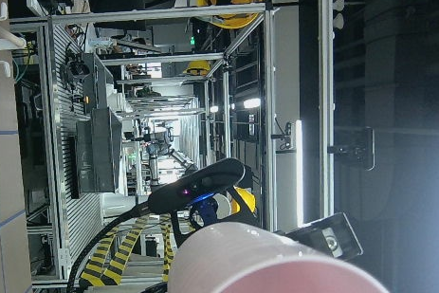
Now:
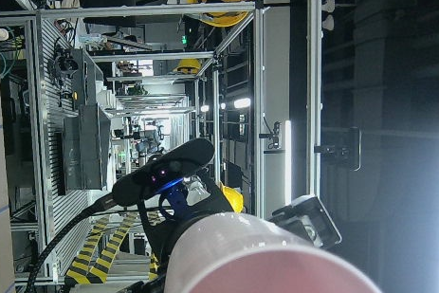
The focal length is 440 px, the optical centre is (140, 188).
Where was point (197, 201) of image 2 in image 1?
moved
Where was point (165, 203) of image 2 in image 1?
moved
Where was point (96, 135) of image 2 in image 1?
[108, 138]
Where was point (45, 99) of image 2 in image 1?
[58, 103]
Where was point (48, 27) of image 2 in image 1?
[60, 33]
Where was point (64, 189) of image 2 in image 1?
[78, 192]
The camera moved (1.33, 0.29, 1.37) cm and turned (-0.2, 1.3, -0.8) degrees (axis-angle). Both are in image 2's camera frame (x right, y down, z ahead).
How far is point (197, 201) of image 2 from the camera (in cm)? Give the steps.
Same point in image 1: it moved, so can't triangulate
Estimated depth ~ 34.2 cm
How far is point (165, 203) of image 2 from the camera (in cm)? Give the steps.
Same point in image 1: it moved, so can't triangulate
Estimated depth ~ 35.7 cm
